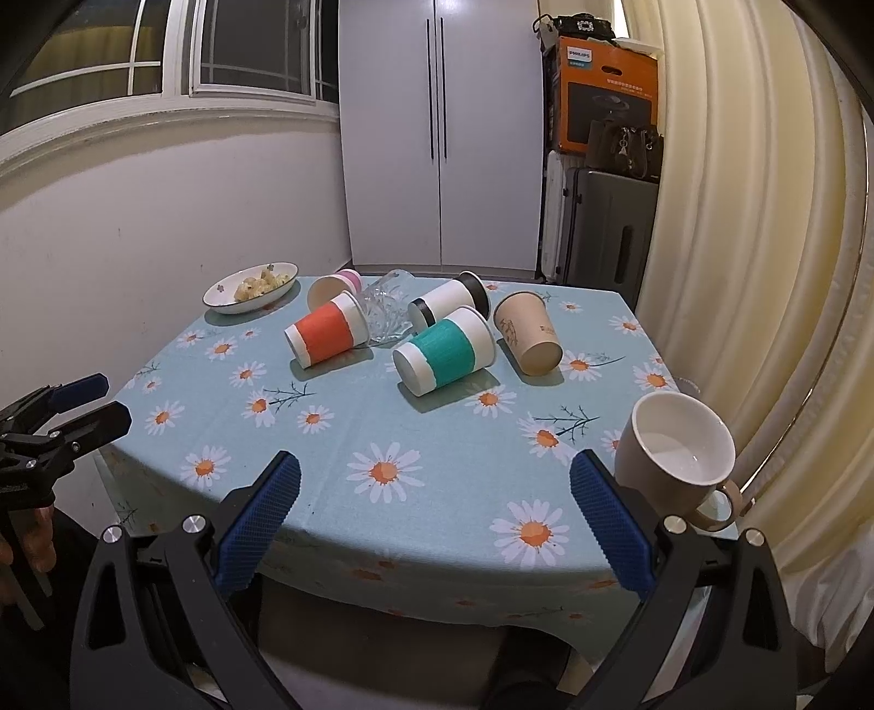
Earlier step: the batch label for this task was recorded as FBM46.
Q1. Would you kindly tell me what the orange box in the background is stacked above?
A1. A grey suitcase-like case

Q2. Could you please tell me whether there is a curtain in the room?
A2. Yes, there is.

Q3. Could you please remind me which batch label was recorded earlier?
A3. The recorded batch label was FBM46.

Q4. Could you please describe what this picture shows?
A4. A gripper faces a table with a daisy-patterned cloth, holding several paper cups lying on their sides, a mug and a dish of food, with a cabinet and curtains behind.

Q5. Tell me which of the beige mug at pixel (677, 456) and the orange-sleeved cup at pixel (327, 332) sits nearer to the lens. Answer in JSON.
A5. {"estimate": "beige mug"}

Q6. Please check if the brown paper cup at pixel (529, 332)'s width goes beyond 2 centimetres. Answer in JSON.
A6. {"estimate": true}

